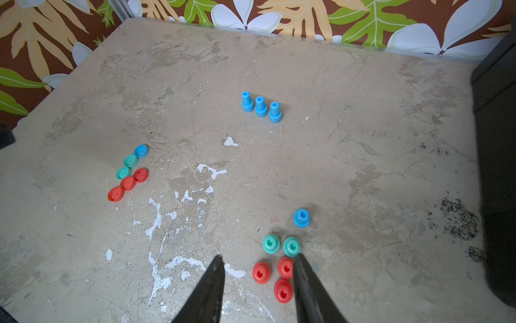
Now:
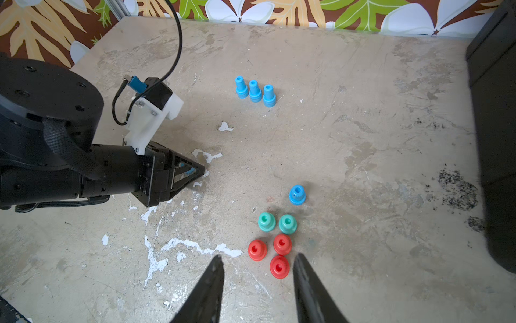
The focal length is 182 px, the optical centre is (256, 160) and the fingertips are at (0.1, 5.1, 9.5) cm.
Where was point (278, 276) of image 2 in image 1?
[282, 301]
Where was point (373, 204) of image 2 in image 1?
[376, 230]
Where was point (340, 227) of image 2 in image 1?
[343, 252]
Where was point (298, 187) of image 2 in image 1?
[303, 212]
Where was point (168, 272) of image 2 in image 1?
[172, 290]
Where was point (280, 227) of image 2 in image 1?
[284, 250]
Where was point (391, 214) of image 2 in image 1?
[394, 241]
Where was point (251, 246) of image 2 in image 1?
[256, 270]
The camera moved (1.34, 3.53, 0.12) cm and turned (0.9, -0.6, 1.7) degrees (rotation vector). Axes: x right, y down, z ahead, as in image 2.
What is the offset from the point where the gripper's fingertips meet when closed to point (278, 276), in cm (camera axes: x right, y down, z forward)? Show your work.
In image 1: (282, 301)
Lens distortion: small, but non-square pixels can throw off triangulation
Estimated depth: about 22.7 cm
Right of the camera: about 2.7 cm
Down from the camera: about 13.5 cm
Offset = (right, down, depth) - fingertips = (2.7, 13.5, 22.7) - (0.1, 5.1, 9.5) = (2.6, 8.4, 13.2) cm
Between the fingers? no
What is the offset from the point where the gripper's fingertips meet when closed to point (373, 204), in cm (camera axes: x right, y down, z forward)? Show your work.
In image 1: (376, 230)
Lens distortion: small, but non-square pixels can throw off triangulation
Estimated depth: about 27.0 cm
Right of the camera: about 17.4 cm
Down from the camera: about 6.1 cm
Offset = (right, down, depth) - fingertips = (17.4, 6.1, 27.0) - (0.1, 5.1, 9.5) = (17.3, 1.0, 17.5) cm
Between the fingers? no
